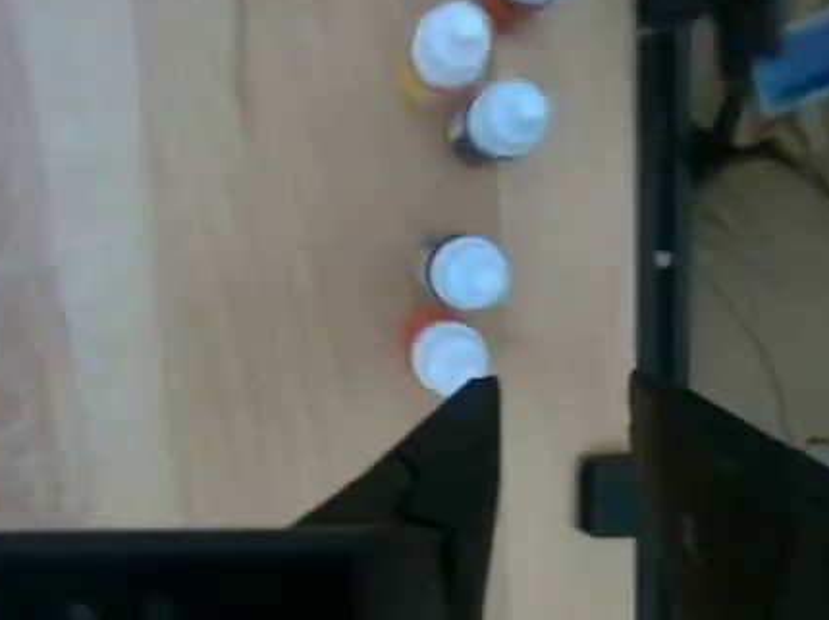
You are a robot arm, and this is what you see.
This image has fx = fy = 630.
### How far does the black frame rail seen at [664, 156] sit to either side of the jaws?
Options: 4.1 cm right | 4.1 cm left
4.1 cm right

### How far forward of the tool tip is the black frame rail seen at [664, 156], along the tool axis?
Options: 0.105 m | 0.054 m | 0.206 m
0.105 m

